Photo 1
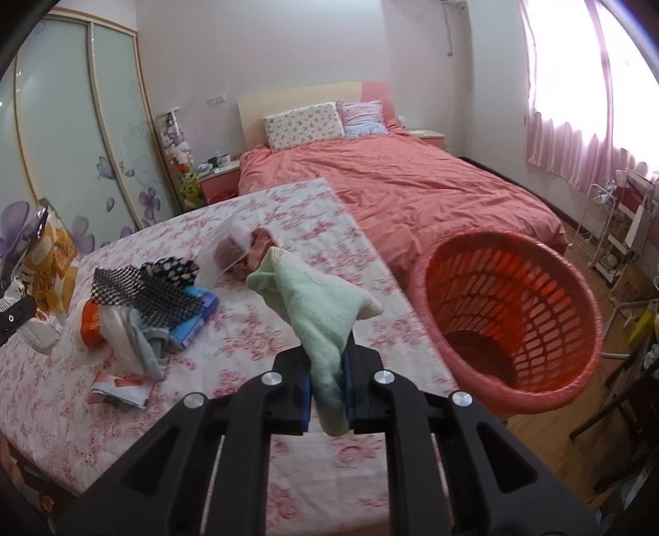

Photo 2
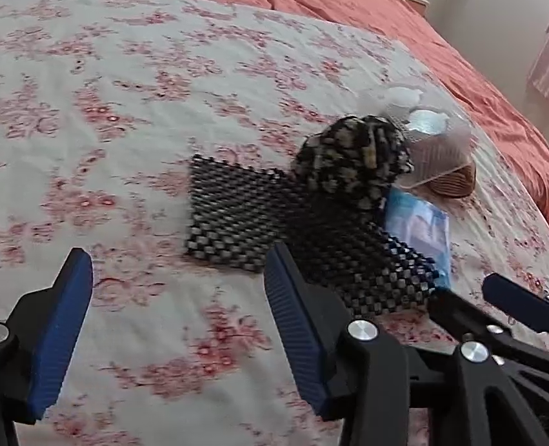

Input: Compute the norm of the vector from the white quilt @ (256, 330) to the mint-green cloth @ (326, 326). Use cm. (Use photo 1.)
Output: 16.0
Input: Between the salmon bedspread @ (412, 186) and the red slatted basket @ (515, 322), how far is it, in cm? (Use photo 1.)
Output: 89.7
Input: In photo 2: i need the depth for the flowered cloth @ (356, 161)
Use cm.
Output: 21.8
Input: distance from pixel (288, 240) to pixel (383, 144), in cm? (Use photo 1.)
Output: 173.9
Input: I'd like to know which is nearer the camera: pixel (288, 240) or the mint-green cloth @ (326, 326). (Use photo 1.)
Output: mint-green cloth @ (326, 326)
